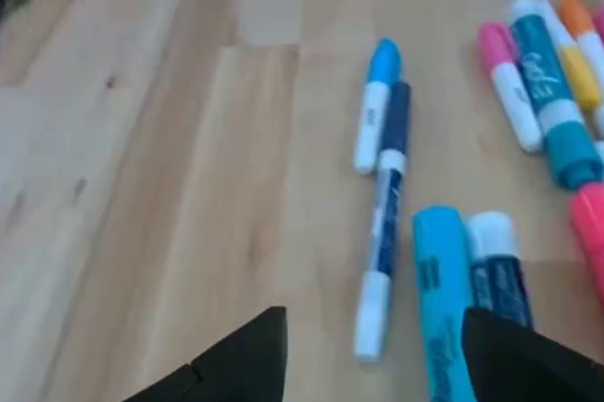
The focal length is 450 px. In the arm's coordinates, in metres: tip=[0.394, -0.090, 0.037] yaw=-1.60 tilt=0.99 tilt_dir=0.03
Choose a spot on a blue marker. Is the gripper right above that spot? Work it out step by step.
Blue marker: pixel (373, 304)
Spot straight below the gripper: (382, 390)
Offset right in the picture ≈ -0.002 m
Offset up in the picture ≈ 0.027 m
Picture right, in the arm's axes = (cos(yaw), sin(yaw)) = (cos(-1.60), sin(-1.60)) = (-0.029, -1.000)
Picture up, in the arm's axes = (-sin(yaw), cos(yaw)) = (1.000, -0.029)
Move = offset right × picture right + offset up × picture up = -0.002 × (-0.029, -1.000) + 0.027 × (1.000, -0.029) = (0.027, 0.001) m
Target = tip + move = (0.394, -0.090) + (0.027, 0.001) = (0.421, -0.089) m
Length of the move = √(0.027² + 0.001²) = 0.027 m
Lined up (within 0.02 m)? 0.027 ≥ 0.02, so no
